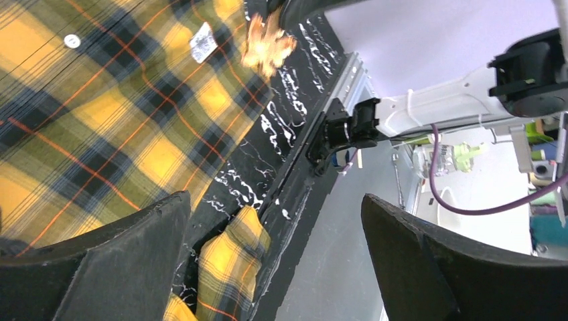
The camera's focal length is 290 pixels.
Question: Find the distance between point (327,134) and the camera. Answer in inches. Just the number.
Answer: 25.5

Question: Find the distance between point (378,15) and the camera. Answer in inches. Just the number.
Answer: 27.4

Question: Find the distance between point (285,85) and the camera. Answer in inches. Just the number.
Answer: 23.1

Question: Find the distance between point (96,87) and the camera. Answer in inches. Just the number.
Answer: 12.1

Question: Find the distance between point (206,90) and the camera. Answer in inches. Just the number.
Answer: 17.3

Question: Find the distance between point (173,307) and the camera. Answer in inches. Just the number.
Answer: 14.9

